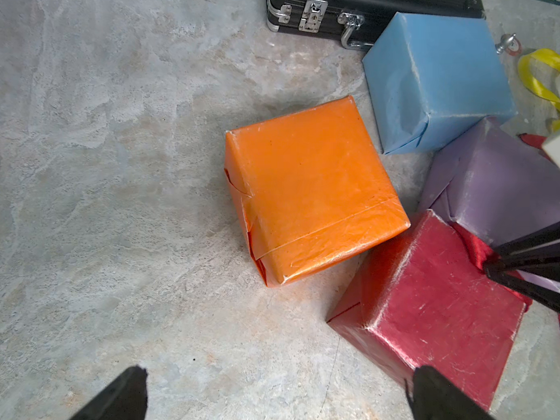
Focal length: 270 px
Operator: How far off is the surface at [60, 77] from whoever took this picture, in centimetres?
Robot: From the viewpoint of this photo, the surface at [60, 77] is 29.6 cm away.
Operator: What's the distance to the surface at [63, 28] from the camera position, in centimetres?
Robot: The distance from the camera to the surface at [63, 28] is 31.2 cm.
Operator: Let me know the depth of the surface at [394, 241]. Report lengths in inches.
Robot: In camera coordinates, the surface at [394, 241] has a depth of 10.8 in.
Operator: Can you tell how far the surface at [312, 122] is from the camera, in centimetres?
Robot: The camera sees the surface at [312, 122] at a depth of 25.5 cm.
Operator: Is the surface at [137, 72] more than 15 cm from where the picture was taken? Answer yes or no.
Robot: Yes.
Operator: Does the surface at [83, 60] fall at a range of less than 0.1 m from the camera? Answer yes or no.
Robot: No.
